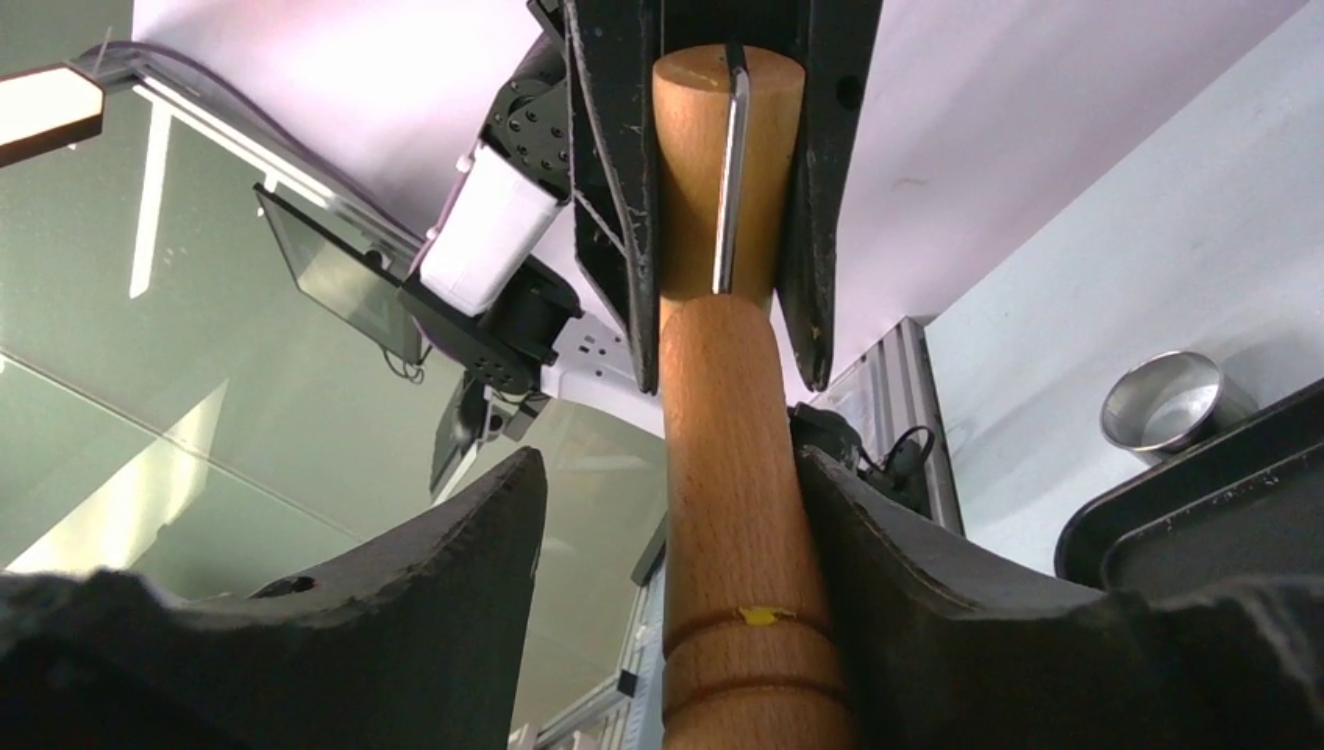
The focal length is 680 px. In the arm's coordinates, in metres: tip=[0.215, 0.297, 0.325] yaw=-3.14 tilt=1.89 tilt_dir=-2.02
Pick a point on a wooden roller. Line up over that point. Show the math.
Wooden roller: pixel (756, 688)
Where the gripper would land: below the image
Error right in the image ≈ 0.004 m
Error up in the image ≈ -0.063 m (measured parallel to the ground, though from here the point appears above the landing spot)
Image right, in the arm's axes = (cos(yaw), sin(yaw)) = (cos(-3.14), sin(-3.14)) = (-1.000, -0.002)
Image up, in the arm's axes = (-sin(yaw), cos(yaw)) = (0.002, -1.000)
Move = error right × image right + error up × image up = 0.004 × (-1.000, -0.002) + (-0.063) × (0.002, -1.000) = (-0.004, 0.063) m
New position = tip + move = (0.215, 0.297) + (-0.004, 0.063) = (0.211, 0.360) m
Length of the move = √((-0.004)² + 0.063²) = 0.063 m
Lined up before moving (within 0.02 m)? 0.063 ≥ 0.02, so no
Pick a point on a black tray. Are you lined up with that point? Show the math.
Black tray: pixel (1215, 516)
Where the gripper would land: below the image
Error right in the image ≈ 0.072 m
Error up in the image ≈ 0.186 m
Image right, in the arm's axes = (cos(yaw), sin(yaw)) = (cos(-3.14), sin(-3.14)) = (-1.000, -0.002)
Image up, in the arm's axes = (-sin(yaw), cos(yaw)) = (0.002, -1.000)
Move = error right × image right + error up × image up = 0.072 × (-1.000, -0.002) + 0.186 × (0.002, -1.000) = (-0.072, -0.186) m
New position = tip + move = (0.215, 0.297) + (-0.072, -0.186) = (0.143, 0.111) m
Length of the move = √((-0.072)² + (-0.186)²) = 0.199 m
Lined up (within 0.02 m)? 0.199 ≥ 0.02, so no
